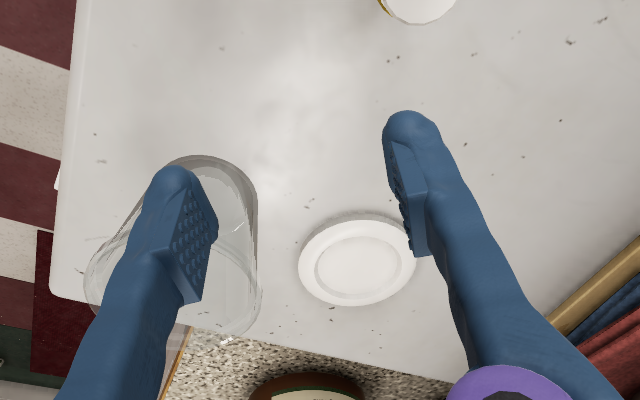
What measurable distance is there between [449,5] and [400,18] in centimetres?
1.7

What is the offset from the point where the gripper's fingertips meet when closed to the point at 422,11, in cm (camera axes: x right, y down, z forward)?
(4.5, -6.0, 0.8)

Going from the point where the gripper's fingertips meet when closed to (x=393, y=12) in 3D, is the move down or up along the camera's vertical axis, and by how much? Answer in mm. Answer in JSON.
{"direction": "up", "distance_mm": 59}

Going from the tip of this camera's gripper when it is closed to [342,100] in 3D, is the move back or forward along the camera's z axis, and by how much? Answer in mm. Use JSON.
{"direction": "forward", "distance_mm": 104}

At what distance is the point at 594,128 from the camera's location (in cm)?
25.9

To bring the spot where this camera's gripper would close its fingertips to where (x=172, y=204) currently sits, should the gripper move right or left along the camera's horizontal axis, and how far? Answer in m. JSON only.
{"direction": "left", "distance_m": 0.035}

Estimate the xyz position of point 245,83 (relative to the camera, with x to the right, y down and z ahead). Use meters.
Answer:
(-0.043, -0.067, 0.230)

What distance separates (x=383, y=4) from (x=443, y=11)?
0.021 m

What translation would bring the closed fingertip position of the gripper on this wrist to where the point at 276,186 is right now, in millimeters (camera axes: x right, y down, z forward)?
(-21, -2, 136)

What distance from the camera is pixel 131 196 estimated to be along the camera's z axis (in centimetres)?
27.0

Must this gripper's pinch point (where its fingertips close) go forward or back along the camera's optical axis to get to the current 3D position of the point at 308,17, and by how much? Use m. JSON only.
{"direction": "forward", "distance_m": 0.076}

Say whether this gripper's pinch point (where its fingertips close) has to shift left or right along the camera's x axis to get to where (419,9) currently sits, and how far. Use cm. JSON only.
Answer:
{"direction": "right", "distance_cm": 4.4}

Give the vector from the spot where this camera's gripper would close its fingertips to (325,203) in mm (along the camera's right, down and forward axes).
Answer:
(12, 10, 147)

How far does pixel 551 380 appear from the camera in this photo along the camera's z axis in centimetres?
5.8

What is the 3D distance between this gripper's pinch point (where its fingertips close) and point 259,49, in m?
0.116

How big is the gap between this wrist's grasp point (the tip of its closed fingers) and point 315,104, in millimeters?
116

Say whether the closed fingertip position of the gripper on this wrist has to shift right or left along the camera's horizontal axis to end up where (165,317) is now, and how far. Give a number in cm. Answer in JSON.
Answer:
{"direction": "left", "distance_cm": 3.0}

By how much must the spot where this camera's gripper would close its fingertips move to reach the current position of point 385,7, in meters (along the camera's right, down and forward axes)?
(0.032, -0.062, 0.010)

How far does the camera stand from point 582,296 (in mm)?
342
